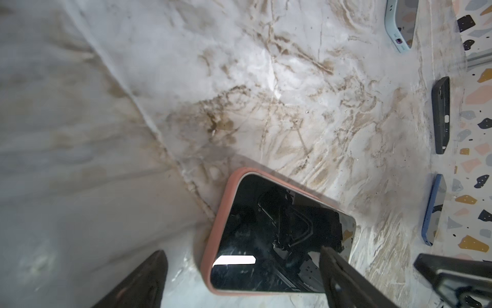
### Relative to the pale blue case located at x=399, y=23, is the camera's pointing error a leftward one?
yes

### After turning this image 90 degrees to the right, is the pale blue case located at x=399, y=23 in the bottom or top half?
bottom

